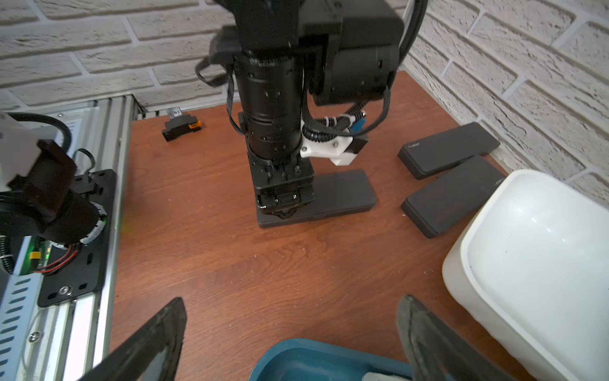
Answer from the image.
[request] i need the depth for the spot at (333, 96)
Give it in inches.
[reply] ~7.4 inches
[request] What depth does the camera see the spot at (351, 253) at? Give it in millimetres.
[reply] ~328 millimetres
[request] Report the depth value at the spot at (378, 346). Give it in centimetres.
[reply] ~26.8 centimetres
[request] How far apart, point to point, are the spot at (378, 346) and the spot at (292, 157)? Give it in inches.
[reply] ~9.6 inches
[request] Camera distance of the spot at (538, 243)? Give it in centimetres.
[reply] ~33.8 centimetres
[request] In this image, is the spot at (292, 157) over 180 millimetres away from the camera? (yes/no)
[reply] yes
